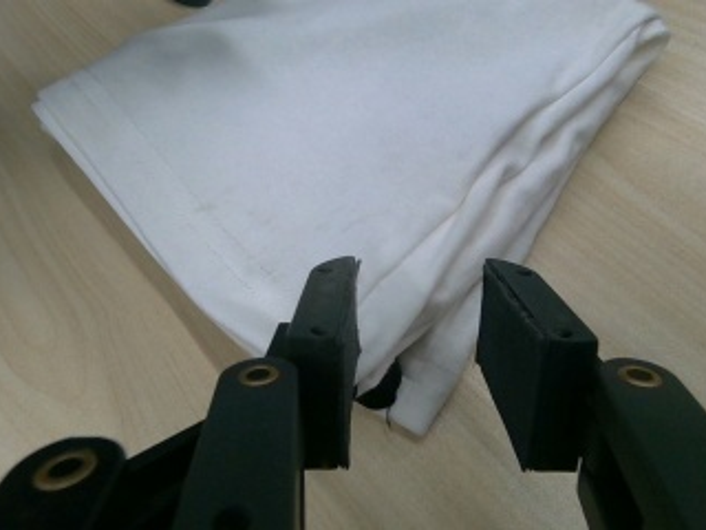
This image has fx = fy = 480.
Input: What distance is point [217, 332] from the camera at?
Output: It's about 15.3cm away.
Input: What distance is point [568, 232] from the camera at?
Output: It's about 15.0cm away.
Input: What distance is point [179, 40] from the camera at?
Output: It's about 18.9cm away.
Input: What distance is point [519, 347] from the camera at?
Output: It's about 7.7cm away.
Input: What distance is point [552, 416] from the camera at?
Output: It's about 7.1cm away.
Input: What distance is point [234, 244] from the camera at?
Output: It's about 14.3cm away.
